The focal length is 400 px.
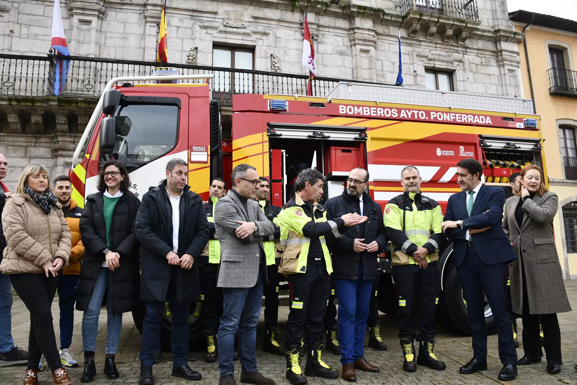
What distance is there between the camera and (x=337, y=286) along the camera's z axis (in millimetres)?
3795

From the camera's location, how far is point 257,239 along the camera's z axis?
347 centimetres

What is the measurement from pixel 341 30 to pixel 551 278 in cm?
1223

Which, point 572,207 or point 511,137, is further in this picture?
point 572,207

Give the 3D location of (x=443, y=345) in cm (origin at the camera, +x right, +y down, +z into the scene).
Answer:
(184, 182, 475)

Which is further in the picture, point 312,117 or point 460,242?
point 312,117

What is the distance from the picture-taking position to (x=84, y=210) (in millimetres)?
3771

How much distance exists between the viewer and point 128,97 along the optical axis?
4.94 m

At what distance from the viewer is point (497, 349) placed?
445 centimetres

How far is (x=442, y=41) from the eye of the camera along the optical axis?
15320 mm

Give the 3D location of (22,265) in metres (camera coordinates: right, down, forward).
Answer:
(-2.18, 0.60, 3.27)

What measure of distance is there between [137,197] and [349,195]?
2.21 meters

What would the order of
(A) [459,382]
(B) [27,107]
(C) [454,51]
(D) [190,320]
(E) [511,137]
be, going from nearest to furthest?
(A) [459,382]
(D) [190,320]
(E) [511,137]
(B) [27,107]
(C) [454,51]

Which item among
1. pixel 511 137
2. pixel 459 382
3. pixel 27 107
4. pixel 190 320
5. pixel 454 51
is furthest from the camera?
pixel 454 51

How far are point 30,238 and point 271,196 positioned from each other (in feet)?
8.35

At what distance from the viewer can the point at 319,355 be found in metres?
3.65

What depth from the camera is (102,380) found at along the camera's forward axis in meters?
3.54

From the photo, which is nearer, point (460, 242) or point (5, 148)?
point (460, 242)

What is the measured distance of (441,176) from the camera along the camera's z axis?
5.50 meters

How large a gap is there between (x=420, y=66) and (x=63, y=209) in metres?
13.7

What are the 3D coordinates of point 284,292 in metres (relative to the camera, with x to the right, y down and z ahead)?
(-0.05, 1.31, 5.24)

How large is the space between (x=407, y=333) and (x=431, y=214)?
122cm

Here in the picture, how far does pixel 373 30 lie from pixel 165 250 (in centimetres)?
1317
